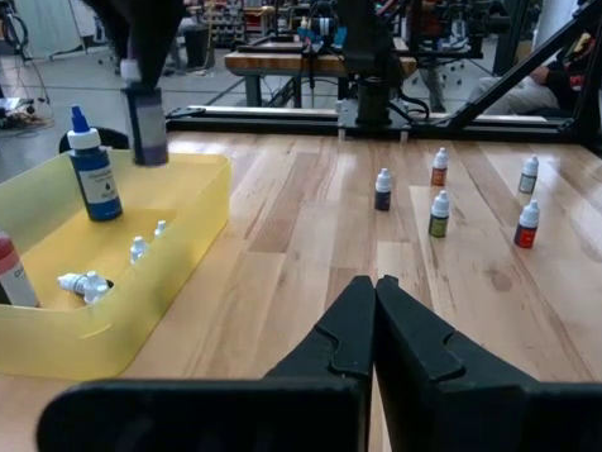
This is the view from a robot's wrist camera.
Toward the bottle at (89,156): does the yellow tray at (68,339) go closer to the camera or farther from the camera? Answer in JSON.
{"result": "farther"}
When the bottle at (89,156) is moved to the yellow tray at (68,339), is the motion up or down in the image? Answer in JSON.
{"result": "down"}
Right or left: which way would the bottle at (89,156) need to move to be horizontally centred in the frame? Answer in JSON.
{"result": "right"}
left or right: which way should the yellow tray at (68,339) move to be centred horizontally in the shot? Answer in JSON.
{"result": "right"}
